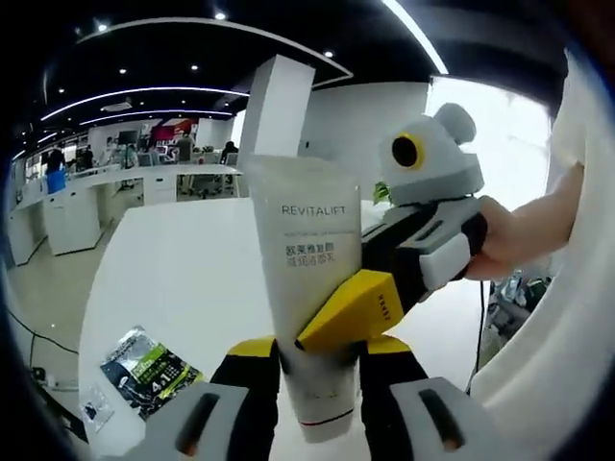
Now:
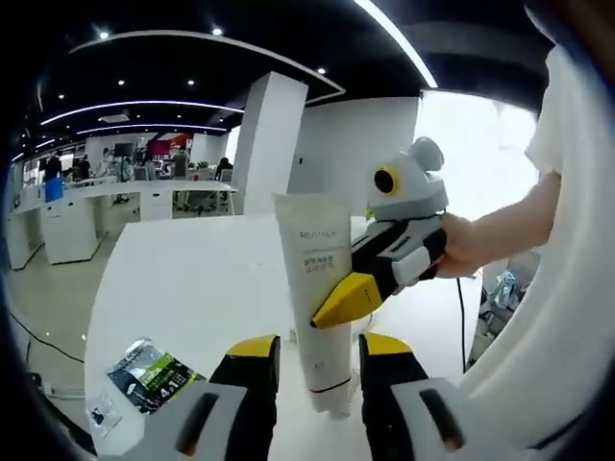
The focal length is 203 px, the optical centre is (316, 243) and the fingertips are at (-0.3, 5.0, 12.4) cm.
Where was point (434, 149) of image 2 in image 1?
[465, 116]
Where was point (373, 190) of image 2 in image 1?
[390, 163]
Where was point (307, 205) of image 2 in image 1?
[308, 171]
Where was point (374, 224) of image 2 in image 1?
[392, 210]
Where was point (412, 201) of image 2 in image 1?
[441, 177]
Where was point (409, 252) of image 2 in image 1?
[444, 241]
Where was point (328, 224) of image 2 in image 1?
[327, 196]
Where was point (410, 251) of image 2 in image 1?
[445, 239]
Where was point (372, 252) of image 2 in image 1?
[390, 242]
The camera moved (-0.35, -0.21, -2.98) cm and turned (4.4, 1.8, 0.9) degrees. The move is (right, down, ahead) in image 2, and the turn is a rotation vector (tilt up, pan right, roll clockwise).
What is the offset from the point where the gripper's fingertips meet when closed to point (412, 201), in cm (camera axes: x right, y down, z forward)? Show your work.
Same point in image 1: (441, 177)
Lens distortion: significant, but it mostly cancels in the depth
With the camera's turn undone = (441, 177) rotated by (-4.4, -1.8, -0.9) degrees = (429, 193)
Disparity in x = 429 - 412 = 17 px
Pixels from centre = 429 - 316 = 113 px
Depth = (focal length * move right - pixels from centre * move ahead) / disparity = (203 * (-0.35) - 113 * (-2.98)) / 17 = (-71.05 - (-336.74)) / 17 = 265.69 / 17 = 15.6 cm
Right of the camera: about 8.1 cm
Down from the camera: about -3.6 cm
From the fingertips = (right, down, depth) - fingertips = (8.1, -3.6, 15.6) - (-0.3, 5.0, 12.4) = (8.4, -8.6, 3.2) cm
Between the fingers? no
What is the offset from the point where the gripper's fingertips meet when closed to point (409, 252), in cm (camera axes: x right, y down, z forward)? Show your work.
Same point in image 1: (444, 241)
Lens distortion: too large to triangulate
Depth by eye: about 13.4 cm
Right of the camera: about 6.6 cm
Down from the camera: about 0.6 cm
From the fingertips = (right, down, depth) - fingertips = (6.6, 0.6, 13.4) - (-0.3, 5.0, 12.4) = (6.9, -4.4, 1.0) cm
Between the fingers? no
